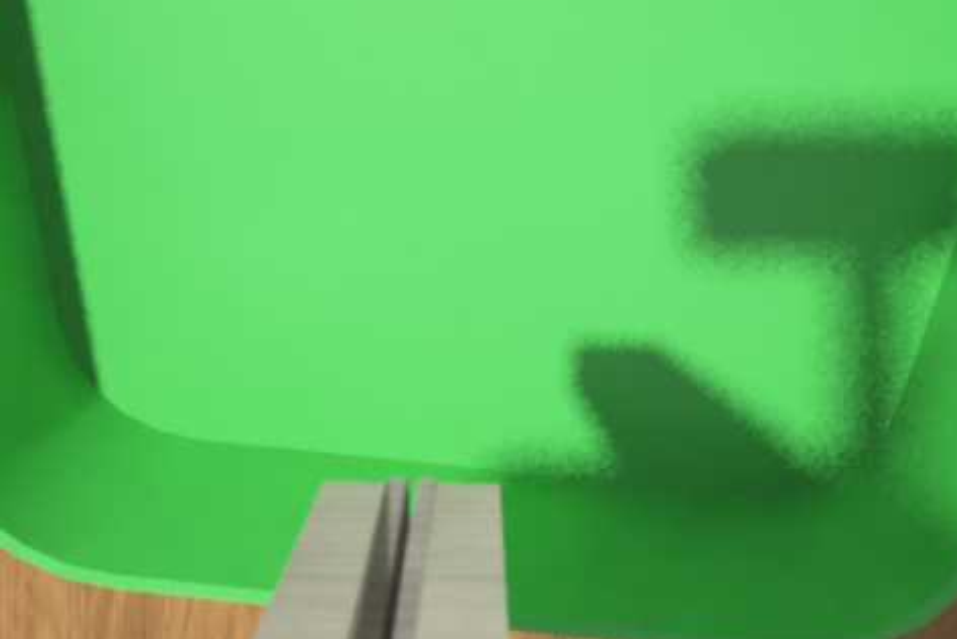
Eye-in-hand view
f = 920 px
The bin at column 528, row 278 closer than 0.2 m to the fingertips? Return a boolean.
True
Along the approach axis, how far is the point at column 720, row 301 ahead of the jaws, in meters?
0.118 m.
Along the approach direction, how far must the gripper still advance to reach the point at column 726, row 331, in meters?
0.118 m.
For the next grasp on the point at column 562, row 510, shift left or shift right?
Right.
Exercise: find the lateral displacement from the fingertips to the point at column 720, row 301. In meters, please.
Right: 0.062 m.
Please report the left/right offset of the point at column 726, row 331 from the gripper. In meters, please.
Right: 0.065 m.
